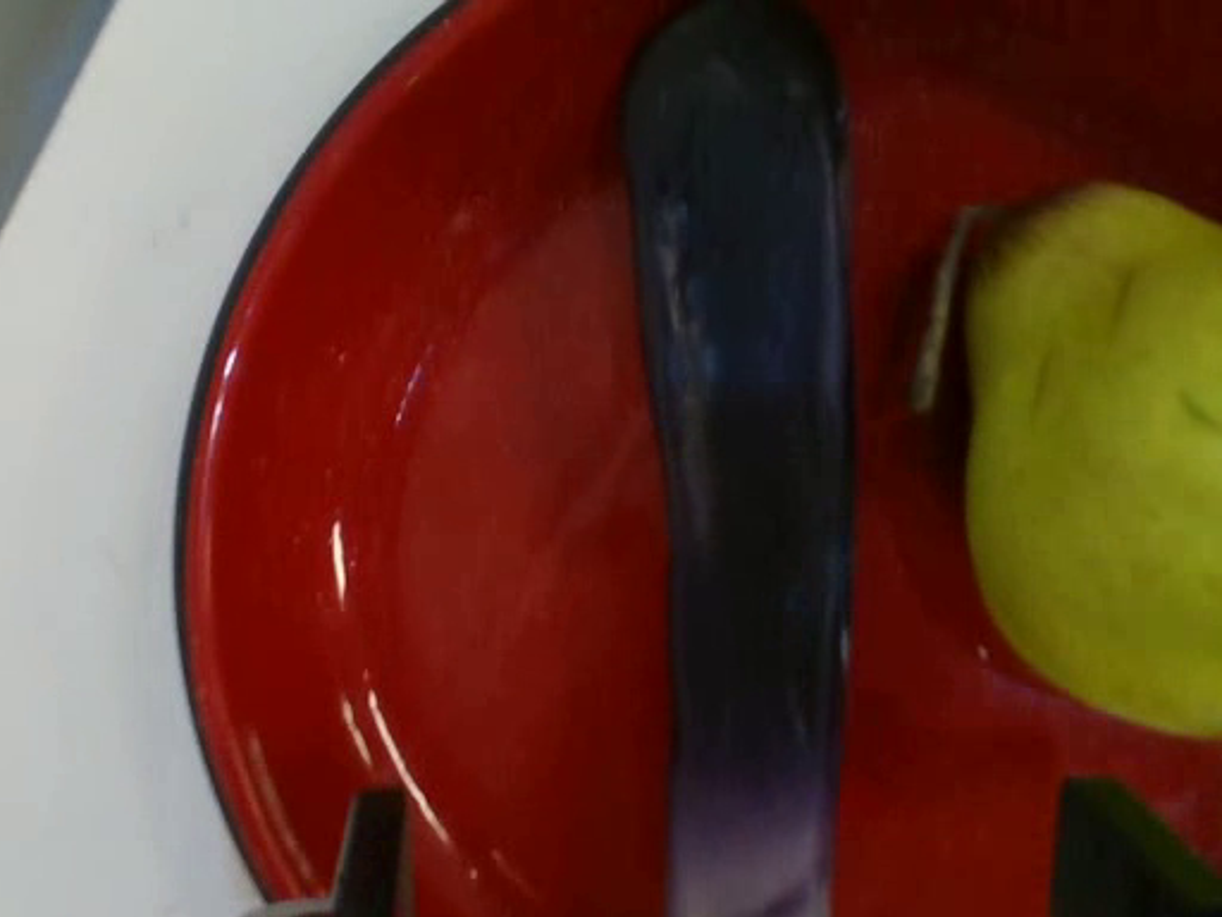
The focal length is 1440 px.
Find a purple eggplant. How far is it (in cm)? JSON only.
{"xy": [743, 478], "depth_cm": 25.1}
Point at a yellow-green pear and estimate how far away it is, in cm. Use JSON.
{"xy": [1103, 454], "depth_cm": 20.9}
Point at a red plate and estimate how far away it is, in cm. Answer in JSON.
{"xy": [459, 598], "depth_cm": 29.9}
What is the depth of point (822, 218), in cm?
24.8
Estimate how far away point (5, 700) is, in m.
0.327
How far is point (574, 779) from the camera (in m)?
0.293
